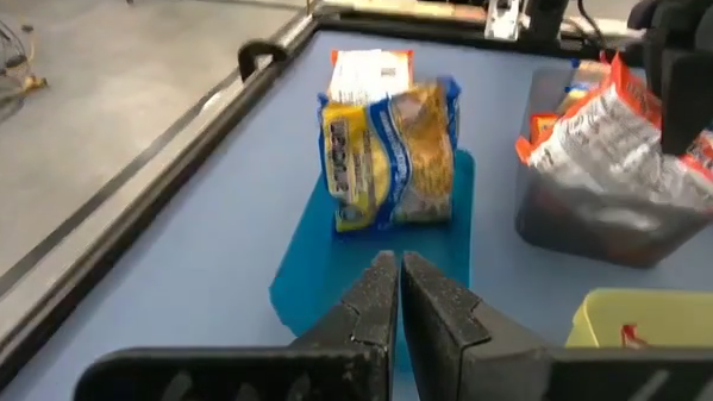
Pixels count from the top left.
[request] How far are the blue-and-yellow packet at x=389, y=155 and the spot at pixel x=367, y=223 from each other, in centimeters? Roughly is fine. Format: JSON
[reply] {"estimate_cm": 7}
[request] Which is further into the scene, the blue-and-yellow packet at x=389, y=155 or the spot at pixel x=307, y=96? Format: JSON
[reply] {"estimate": "spot at pixel x=307, y=96"}
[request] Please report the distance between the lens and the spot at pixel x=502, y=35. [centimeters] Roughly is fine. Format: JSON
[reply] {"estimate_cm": 61}
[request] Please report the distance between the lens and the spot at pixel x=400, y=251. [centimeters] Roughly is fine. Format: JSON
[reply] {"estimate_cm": 34}
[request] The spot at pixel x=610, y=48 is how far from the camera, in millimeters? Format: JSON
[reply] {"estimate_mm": 566}
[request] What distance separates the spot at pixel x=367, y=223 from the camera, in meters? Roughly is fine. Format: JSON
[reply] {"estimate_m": 0.35}
